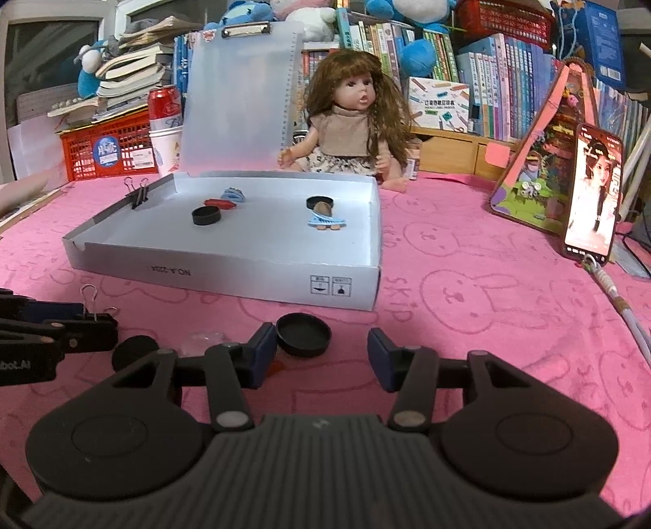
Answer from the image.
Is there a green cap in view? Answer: No.
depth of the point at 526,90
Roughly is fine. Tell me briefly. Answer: Along the camera's viewing axis, the point at 526,90 is 0.44m out.
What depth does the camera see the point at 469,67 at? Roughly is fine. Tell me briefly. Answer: Along the camera's viewing axis, the point at 469,67 is 0.44m out.
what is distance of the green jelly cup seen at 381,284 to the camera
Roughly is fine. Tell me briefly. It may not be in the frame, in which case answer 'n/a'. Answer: n/a
